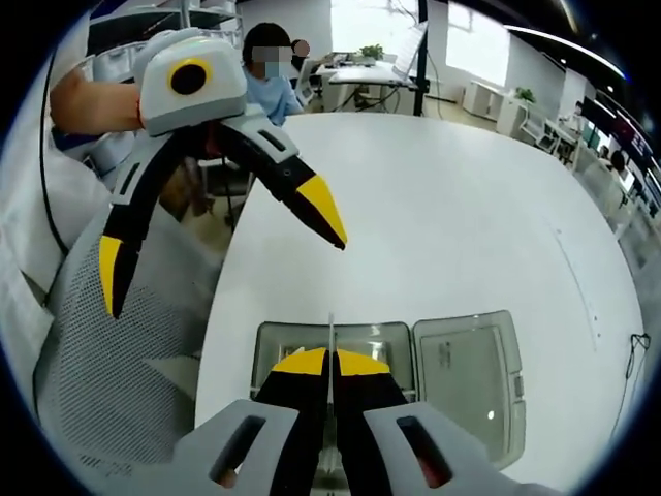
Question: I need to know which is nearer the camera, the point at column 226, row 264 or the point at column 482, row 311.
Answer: Comparing the point at column 226, row 264 and the point at column 482, row 311, the smaller distance from the camera belongs to the point at column 482, row 311.

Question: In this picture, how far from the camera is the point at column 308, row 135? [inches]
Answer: The point at column 308, row 135 has a depth from the camera of 17.9 inches.

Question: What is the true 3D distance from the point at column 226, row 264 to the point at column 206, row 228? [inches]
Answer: In the real scene, the point at column 226, row 264 and the point at column 206, row 228 are separated by 51.8 inches, point to point.

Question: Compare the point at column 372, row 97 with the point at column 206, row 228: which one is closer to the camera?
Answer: The point at column 372, row 97 and the point at column 206, row 228 differ in depth, and the closer of them is the point at column 206, row 228.

